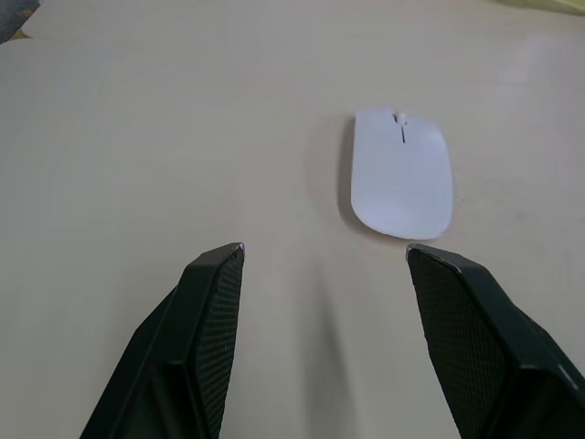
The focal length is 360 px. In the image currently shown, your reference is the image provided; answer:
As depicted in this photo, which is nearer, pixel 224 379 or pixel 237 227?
pixel 224 379

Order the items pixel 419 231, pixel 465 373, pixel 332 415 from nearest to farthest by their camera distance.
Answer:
1. pixel 465 373
2. pixel 332 415
3. pixel 419 231

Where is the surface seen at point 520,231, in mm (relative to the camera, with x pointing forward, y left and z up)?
(205, -131, -8)

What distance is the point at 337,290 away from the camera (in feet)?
0.535

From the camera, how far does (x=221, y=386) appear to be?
0.072 meters

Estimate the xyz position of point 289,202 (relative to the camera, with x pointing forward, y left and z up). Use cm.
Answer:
(19.8, 0.2, 0.9)

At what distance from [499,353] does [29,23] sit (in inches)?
17.33

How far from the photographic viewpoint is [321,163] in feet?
0.737

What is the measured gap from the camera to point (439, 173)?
0.673 ft

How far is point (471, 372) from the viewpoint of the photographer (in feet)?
0.216

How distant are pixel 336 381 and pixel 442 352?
68 mm

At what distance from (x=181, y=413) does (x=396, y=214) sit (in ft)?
0.498

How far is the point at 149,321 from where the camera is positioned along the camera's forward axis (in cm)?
6.4

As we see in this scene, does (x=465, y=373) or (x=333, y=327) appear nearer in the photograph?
(x=465, y=373)

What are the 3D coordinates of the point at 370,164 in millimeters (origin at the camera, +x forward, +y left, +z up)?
(206, -44, 31)

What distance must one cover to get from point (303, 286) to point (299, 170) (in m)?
0.081

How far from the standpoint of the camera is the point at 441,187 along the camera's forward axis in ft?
0.651

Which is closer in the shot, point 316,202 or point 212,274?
point 212,274

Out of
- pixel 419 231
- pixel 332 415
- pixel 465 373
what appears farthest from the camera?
pixel 419 231

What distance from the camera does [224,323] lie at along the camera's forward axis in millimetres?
74

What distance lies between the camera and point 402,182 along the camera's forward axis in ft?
0.659

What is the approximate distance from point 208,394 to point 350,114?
23.5cm
